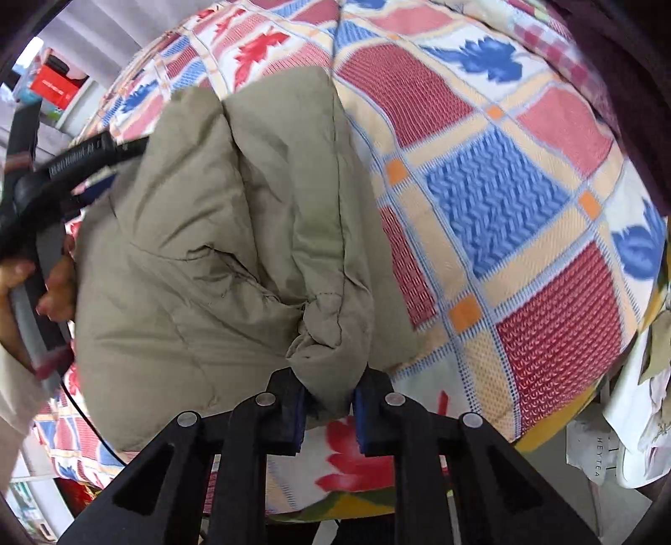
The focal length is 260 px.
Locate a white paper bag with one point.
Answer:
(596,453)

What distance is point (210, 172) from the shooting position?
0.138 meters

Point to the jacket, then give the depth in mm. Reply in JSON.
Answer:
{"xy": [210, 231], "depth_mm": 132}

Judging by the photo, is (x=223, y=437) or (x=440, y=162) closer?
(x=223, y=437)

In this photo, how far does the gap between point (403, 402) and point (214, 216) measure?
0.132 meters

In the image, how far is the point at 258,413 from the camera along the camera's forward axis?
0.073m

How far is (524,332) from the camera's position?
4.87 inches

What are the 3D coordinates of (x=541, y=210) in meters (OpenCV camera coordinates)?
(0.146, -0.053, 0.127)

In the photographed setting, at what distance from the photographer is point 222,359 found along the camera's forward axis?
13.4 cm

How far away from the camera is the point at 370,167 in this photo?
0.186 m

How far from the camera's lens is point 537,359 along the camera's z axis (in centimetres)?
11.6

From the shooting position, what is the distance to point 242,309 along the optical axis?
13.1 centimetres

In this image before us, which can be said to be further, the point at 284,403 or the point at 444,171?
the point at 444,171

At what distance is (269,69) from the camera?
25.5 cm

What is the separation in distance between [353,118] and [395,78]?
7.6 cm

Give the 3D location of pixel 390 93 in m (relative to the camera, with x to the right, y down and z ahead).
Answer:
(0.058, -0.183, 0.189)

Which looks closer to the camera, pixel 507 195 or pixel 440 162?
pixel 507 195

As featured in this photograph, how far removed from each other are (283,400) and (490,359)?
0.124 metres

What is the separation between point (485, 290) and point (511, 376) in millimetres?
58
